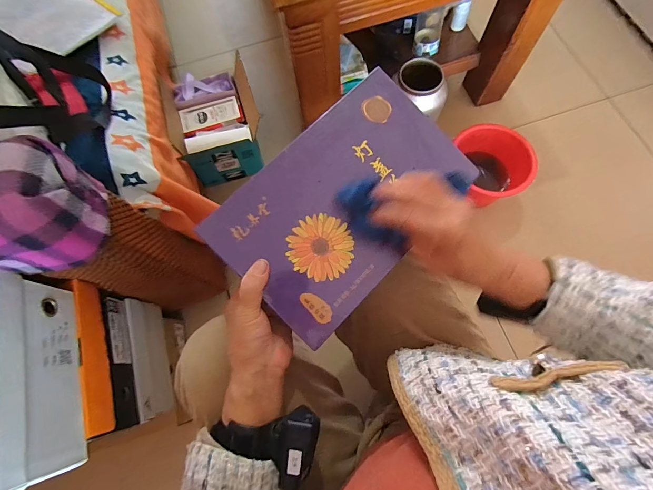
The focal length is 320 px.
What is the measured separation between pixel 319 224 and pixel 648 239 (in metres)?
0.96

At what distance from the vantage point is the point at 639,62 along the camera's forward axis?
3.124ft

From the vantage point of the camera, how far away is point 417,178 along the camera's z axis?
32.5cm

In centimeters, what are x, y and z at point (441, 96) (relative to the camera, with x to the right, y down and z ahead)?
(27.3, -35.1, 76.7)

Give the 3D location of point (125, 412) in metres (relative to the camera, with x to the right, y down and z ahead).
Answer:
(-0.314, 0.262, 0.505)

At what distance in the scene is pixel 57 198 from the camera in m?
0.31

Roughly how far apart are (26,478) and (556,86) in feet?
4.39

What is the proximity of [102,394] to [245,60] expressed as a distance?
38.47 inches

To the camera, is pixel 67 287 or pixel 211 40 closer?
pixel 67 287

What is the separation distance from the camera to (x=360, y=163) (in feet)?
1.20

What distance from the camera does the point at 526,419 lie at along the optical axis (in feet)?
0.64

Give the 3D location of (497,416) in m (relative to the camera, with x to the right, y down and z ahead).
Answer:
(0.110, 0.110, 0.207)

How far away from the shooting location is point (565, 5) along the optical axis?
100.1cm

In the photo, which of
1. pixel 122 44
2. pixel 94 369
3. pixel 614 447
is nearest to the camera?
pixel 614 447

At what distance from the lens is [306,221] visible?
34.7cm

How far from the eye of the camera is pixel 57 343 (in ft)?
1.38

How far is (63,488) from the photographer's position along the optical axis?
0.83 m

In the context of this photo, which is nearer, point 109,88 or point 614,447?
point 614,447

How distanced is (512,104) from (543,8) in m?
0.31

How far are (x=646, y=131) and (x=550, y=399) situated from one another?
107.7 cm

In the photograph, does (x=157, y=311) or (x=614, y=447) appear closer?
(x=614, y=447)

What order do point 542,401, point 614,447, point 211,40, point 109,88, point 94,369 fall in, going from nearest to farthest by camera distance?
point 614,447
point 542,401
point 94,369
point 109,88
point 211,40

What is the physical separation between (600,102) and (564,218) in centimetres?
38.9
